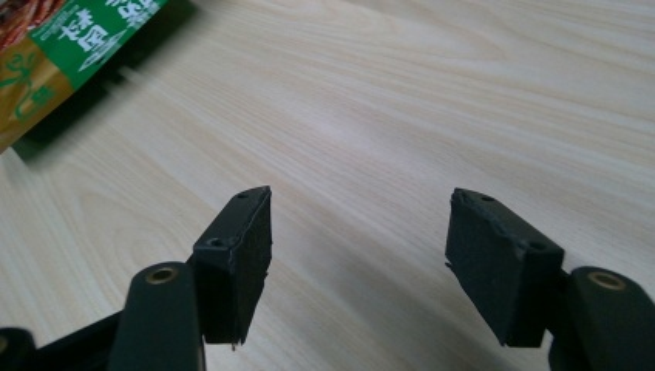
packet pixel = (53, 53)
farther of pixel (17, 322) and pixel (434, 274) = pixel (17, 322)
depth to pixel (518, 79) (centimetres) = 14.4
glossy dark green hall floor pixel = not in the image
